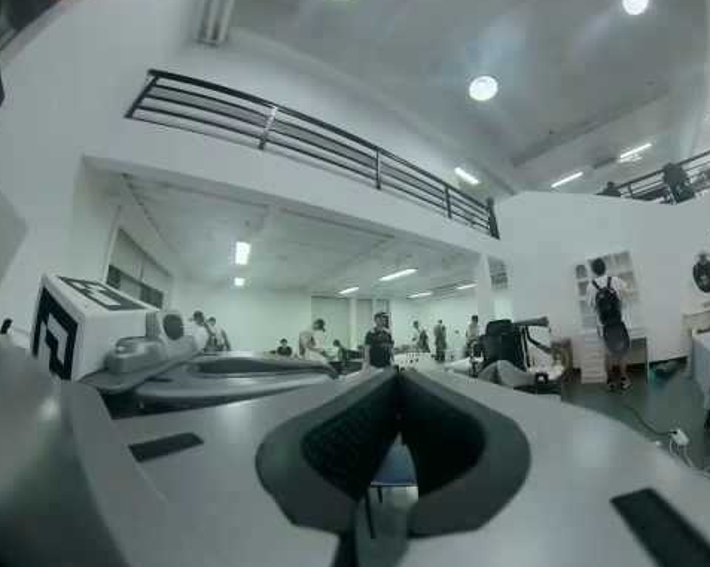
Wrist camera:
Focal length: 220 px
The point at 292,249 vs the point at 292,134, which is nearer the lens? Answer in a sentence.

The point at 292,134 is closer to the camera.

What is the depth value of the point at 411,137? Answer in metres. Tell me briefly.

Maybe 3.83 metres.

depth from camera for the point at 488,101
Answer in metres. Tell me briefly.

3.46 metres or so.

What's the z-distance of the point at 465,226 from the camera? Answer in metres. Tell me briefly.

Roughly 3.37 metres from the viewpoint.

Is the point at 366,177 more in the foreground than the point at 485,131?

yes

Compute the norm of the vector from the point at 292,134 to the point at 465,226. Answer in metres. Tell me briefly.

Estimated: 2.98 metres.

